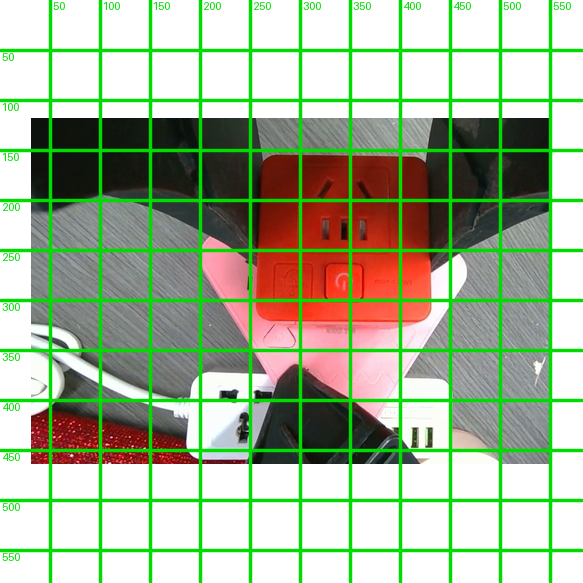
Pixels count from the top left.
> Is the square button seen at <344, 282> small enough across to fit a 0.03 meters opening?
Yes.
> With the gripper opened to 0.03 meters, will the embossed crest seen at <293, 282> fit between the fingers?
Yes.
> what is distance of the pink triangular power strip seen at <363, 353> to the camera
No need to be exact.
Around 0.18 meters.
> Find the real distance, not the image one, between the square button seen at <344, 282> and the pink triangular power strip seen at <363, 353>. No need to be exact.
Around 0.07 meters.
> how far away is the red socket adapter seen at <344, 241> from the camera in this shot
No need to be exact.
Around 0.11 meters.
